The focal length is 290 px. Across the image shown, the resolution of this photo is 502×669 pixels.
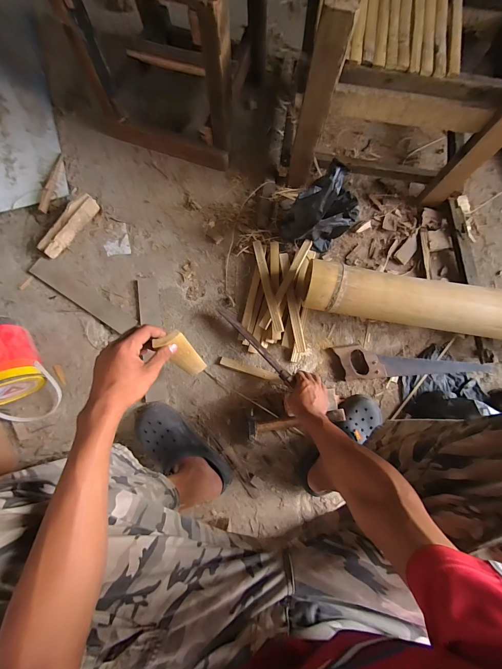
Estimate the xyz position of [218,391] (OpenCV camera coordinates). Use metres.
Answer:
(-0.084, 0.148, 0.750)

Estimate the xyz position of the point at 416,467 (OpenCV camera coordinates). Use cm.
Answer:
(25.4, 20.4, 44.7)

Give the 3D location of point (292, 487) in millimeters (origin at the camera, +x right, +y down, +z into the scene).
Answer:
(104, 387, 736)

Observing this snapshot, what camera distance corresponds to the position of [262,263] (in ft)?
2.567

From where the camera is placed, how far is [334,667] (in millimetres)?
253

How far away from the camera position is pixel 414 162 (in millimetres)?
888

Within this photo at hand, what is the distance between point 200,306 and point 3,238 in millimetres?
593

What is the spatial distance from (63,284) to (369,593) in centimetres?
90.5

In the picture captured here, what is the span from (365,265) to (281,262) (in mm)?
240

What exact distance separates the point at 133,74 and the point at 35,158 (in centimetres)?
38.6

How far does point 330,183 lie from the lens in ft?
1.930

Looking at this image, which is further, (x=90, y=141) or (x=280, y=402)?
(x=90, y=141)

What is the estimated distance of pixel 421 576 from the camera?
0.266 meters

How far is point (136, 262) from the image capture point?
0.817 meters

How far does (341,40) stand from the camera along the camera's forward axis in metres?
0.488

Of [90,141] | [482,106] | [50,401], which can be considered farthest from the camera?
[90,141]

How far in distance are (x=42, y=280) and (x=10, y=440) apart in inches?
16.05

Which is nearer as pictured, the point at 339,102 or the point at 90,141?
the point at 339,102

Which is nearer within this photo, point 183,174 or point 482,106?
point 482,106

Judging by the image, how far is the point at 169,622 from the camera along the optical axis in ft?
1.125

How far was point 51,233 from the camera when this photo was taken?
0.781 metres

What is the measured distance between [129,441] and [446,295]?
833mm

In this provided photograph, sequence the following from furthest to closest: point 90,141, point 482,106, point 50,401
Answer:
point 90,141, point 50,401, point 482,106
